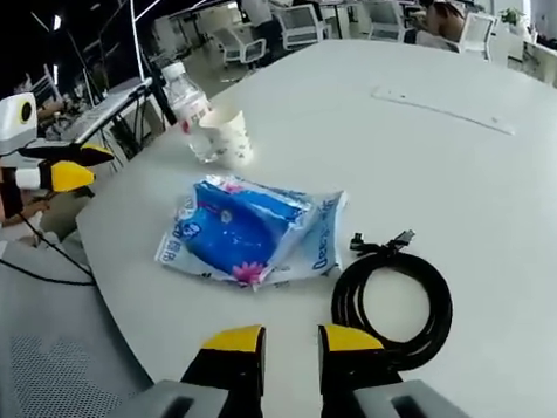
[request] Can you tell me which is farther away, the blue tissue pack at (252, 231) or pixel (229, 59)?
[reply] pixel (229, 59)
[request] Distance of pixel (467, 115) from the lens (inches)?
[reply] 13.1in
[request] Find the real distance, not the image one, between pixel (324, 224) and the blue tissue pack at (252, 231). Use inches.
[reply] 2.8in
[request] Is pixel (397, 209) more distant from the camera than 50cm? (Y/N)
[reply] N
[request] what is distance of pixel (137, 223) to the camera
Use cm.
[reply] 35.2cm
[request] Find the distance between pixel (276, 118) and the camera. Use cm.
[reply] 45.2cm
